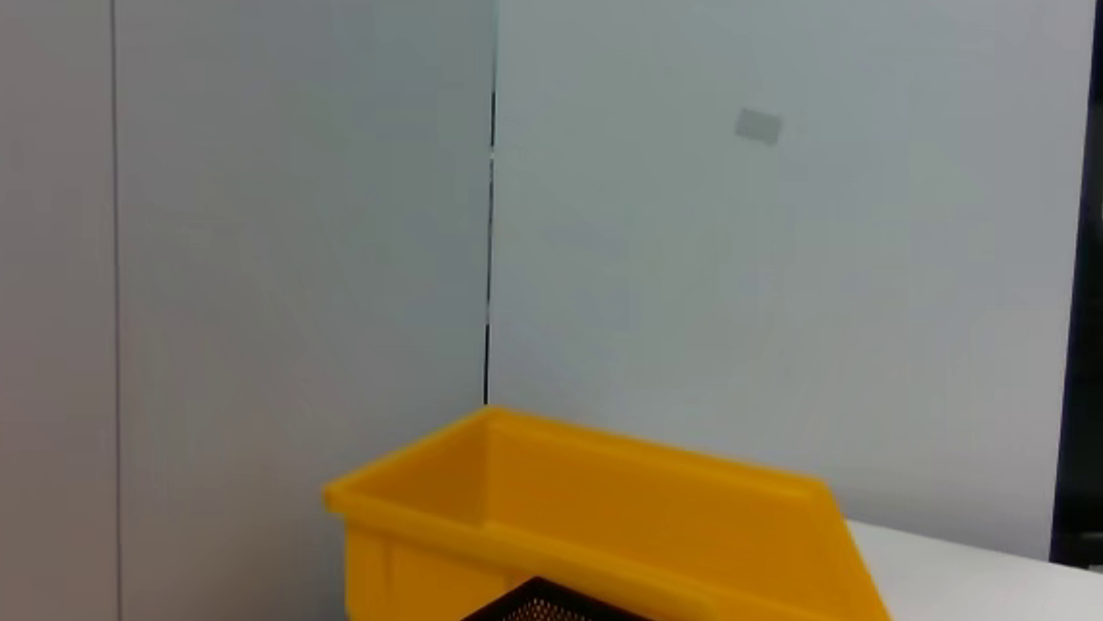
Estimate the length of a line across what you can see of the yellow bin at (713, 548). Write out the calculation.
Real size ≈ 22.3 cm
Edge pixels: (347, 522), (842, 522)
Size in pixels = 842 − 347 = 495 px
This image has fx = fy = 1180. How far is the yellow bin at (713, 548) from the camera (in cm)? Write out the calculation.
Distance from the camera = focal length × real size / size in pixels = 1180 × 22.3 / 495 = 53.2 cm
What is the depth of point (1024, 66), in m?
0.765
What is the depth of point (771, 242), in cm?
84.4
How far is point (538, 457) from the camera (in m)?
0.617
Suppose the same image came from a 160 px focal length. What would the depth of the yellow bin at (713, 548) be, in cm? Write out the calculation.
Distance from the camera = focal length × real size / size in pixels = 160 × 22.3 / 495 = 7.2 cm
